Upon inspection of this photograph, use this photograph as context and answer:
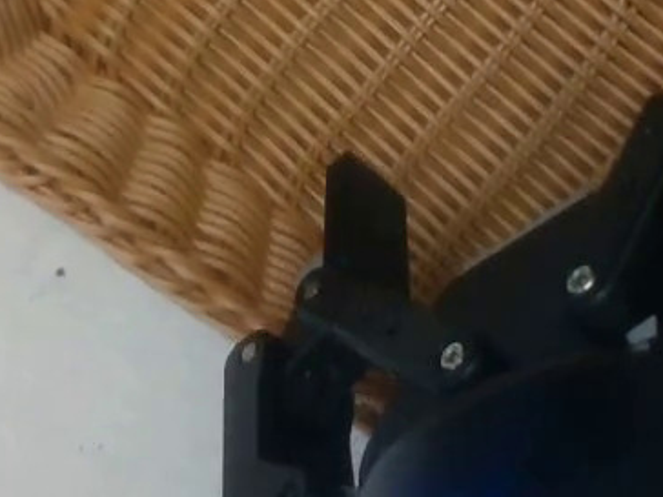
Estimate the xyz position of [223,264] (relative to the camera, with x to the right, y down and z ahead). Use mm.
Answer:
(-31, 5, 316)

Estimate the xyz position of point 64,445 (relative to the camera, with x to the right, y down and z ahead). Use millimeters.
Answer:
(-92, 68, 391)

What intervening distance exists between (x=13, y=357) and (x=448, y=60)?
0.579 feet

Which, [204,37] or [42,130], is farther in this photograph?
[204,37]

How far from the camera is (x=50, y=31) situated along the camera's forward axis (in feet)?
1.105

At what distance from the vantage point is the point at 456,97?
1.134ft

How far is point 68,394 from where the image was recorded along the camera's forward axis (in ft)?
1.266

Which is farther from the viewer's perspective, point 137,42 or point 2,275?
point 2,275

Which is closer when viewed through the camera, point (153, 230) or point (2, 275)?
point (153, 230)

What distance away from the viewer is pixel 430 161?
1.155 ft

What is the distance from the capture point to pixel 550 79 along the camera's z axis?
345 millimetres

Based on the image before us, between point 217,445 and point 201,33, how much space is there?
144 millimetres

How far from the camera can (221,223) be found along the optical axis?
32.9 centimetres

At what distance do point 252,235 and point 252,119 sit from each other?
0.039 meters

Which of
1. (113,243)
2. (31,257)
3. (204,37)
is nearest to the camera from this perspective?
(113,243)

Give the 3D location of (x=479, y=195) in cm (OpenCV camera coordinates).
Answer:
(4.8, -1.7, 35.5)

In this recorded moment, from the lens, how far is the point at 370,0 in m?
0.340

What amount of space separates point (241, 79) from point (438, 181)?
2.76 inches

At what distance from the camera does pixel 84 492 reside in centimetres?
39.6

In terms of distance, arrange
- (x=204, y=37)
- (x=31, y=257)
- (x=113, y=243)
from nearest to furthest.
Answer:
(x=113, y=243), (x=204, y=37), (x=31, y=257)

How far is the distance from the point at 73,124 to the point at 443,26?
0.378 feet

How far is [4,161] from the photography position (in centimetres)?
29.8

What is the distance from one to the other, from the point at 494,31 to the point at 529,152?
0.040 meters
